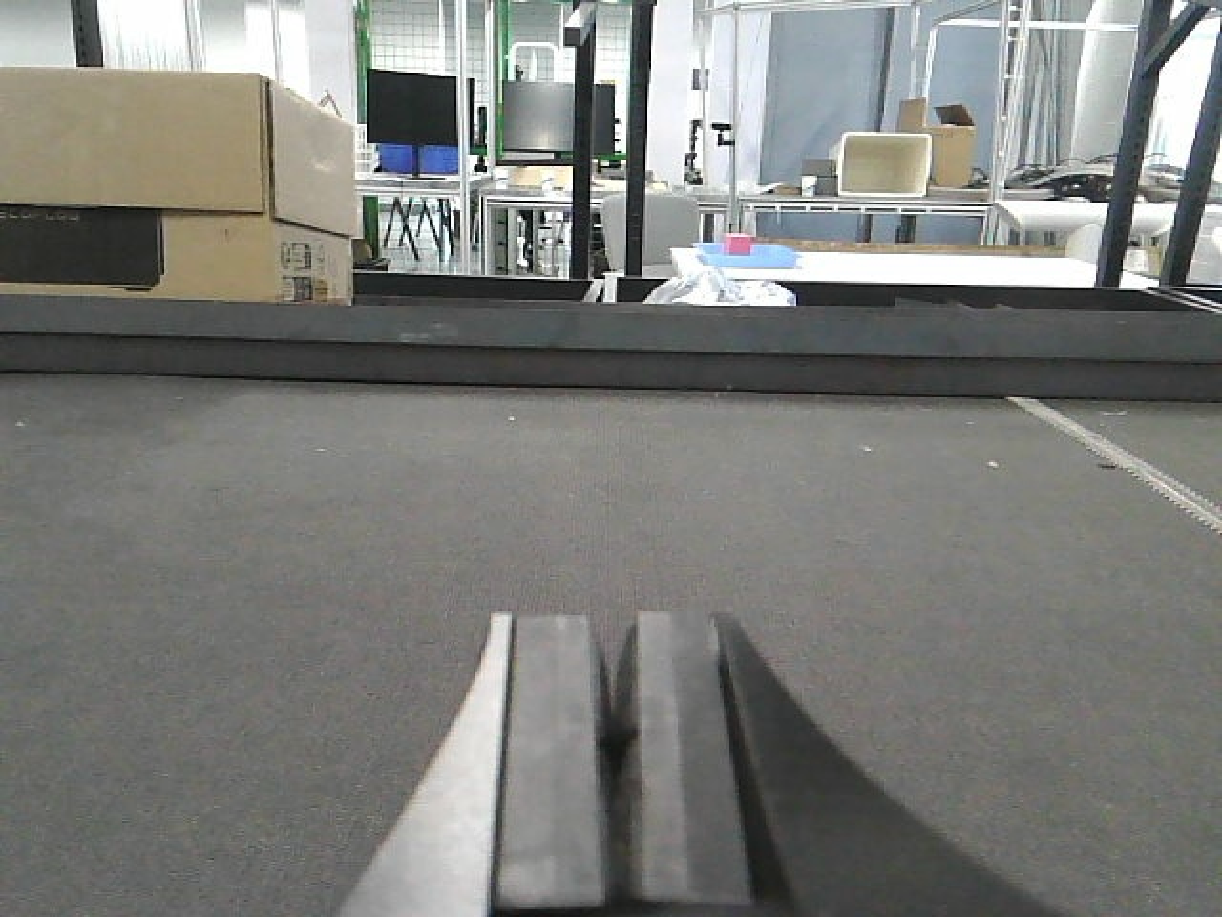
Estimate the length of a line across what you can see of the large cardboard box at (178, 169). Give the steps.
Physical size ≈ 20.9 cm
Opposite edges: (175, 297), (181, 74)
Size in pixels = √((181 - 175)² + (297 - 74)²) = 223 px
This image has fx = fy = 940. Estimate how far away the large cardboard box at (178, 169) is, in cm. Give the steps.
Depth = focal length · physical size / size in pixels = 940 · 20.9 / 223 = 88.1 cm
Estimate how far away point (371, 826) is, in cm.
33.9
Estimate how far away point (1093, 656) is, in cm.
46.4
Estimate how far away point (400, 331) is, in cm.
90.6
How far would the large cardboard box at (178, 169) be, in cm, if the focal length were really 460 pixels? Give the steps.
Depth = focal length · physical size / size in pixels = 460 · 20.9 / 223 = 43.1 cm
